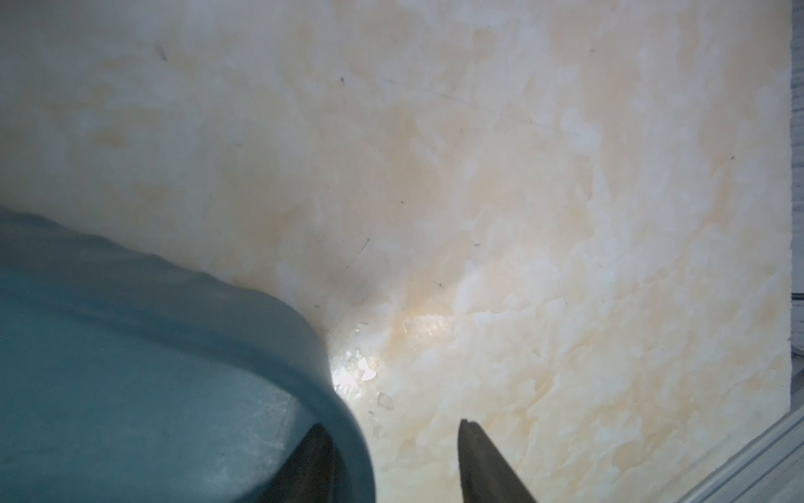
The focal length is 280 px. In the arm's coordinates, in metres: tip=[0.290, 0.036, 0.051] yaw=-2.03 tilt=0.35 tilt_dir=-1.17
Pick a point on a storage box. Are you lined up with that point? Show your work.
Storage box: pixel (130, 371)
Going straight down, the gripper lands at: (378, 363)
Offset right in the image ~ -0.097 m
Offset up in the image ~ 0.009 m (as if seen from straight overhead; perspective puts the point's pixel below the landing spot)
Image right, in the arm's axes = (cos(yaw), sin(yaw)) = (cos(-2.03), sin(-2.03)) = (-0.443, -0.896)
Image up, in the arm's axes = (-sin(yaw), cos(yaw)) = (0.896, -0.443)
Move = offset right * image right + offset up * image up = -0.097 * (-0.443, -0.896) + 0.009 * (0.896, -0.443) = (0.051, 0.083) m
Target = tip + move = (0.290, 0.036) + (0.051, 0.083) = (0.341, 0.119) m
Length of the move = sqrt(0.051**2 + 0.083**2) = 0.097 m
Lined up (within 0.02 m)? 0.097 >= 0.02, so no
